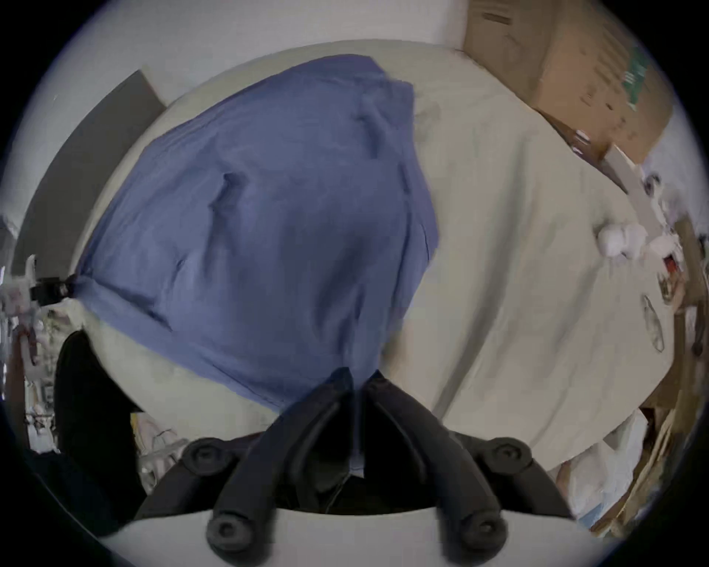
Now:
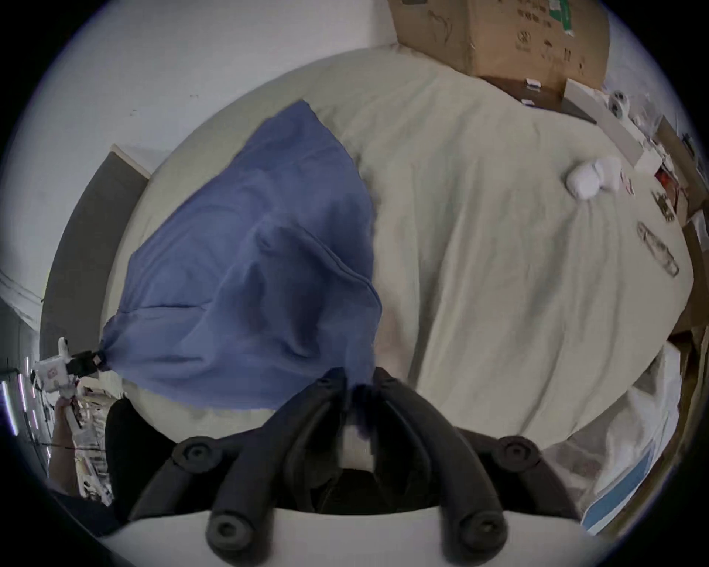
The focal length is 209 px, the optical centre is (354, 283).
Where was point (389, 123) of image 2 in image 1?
[452, 117]
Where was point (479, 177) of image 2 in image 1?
[532, 200]
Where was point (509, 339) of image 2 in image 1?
[533, 366]
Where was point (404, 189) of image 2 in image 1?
[463, 183]
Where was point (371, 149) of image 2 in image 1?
[433, 133]
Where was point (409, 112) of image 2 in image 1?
[473, 115]
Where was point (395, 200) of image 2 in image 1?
[453, 190]
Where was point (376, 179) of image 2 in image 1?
[435, 162]
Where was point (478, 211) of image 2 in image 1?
[528, 231]
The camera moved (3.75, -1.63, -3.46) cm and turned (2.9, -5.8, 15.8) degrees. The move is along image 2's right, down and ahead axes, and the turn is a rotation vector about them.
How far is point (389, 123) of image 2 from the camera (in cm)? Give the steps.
Match in image 1: (452, 117)
Lens distortion: too large to triangulate
Depth by eye ≈ 23.2 cm
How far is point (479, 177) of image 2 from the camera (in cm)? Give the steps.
Match in image 1: (532, 200)
Lens distortion: too large to triangulate
Depth by eye ≈ 17.4 cm
